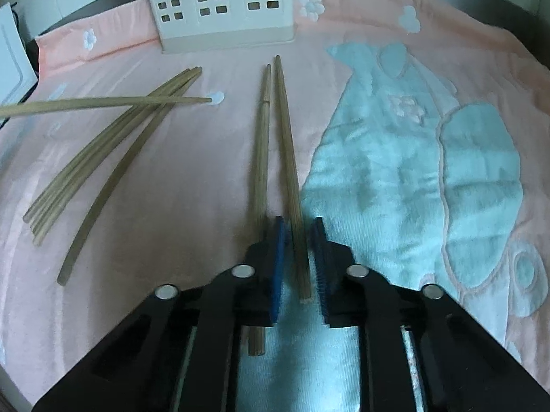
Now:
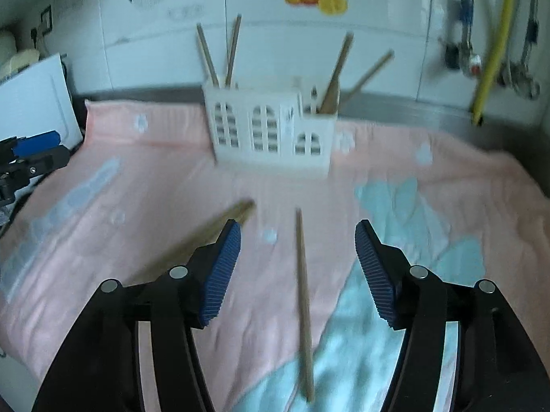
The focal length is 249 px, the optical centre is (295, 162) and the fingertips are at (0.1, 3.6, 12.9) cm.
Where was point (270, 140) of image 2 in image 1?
[217, 1]
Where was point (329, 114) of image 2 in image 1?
out of view
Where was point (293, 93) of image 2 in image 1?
out of view
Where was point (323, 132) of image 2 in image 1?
out of view
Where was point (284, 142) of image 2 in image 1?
[234, 0]
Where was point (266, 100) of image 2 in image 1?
out of view
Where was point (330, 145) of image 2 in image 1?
out of view
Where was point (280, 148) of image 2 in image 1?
[230, 8]
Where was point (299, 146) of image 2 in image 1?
[252, 2]
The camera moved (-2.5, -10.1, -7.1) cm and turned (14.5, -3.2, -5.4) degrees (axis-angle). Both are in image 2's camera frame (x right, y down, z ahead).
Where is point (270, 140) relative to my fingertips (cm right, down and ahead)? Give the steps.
Match in image 1: (217, 1)
Lens distortion: too large to triangulate
Estimated depth ≈ 35.4 cm
Right of the camera = (x - centre x) · depth / focal length = (270 - 295) · 35.4 / 249 = -3.6 cm
Down from the camera = (y - centre y) · depth / focal length = (140 - 162) · 35.4 / 249 = -3.1 cm
From the fingertips = (right, down, depth) - fingertips = (-3.6, -3.1, 35.4) - (0.1, 3.6, 12.9) = (-3.7, -6.7, 22.5) cm
If I closed now, would that point be between the fingertips? no
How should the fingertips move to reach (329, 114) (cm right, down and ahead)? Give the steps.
Match in image 1: out of view, so can't triangulate
Estimated depth ≈ 33.4 cm
Right of the camera = (x - centre x) · depth / focal length = (329 - 295) · 33.4 / 249 = 4.6 cm
Down from the camera = (y - centre y) · depth / focal length = (114 - 162) · 33.4 / 249 = -6.4 cm
From the fingertips = (right, down, depth) - fingertips = (4.6, -6.4, 33.4) - (0.1, 3.6, 12.9) = (4.5, -10.0, 20.5) cm
If I closed now, would that point be between the fingertips? no
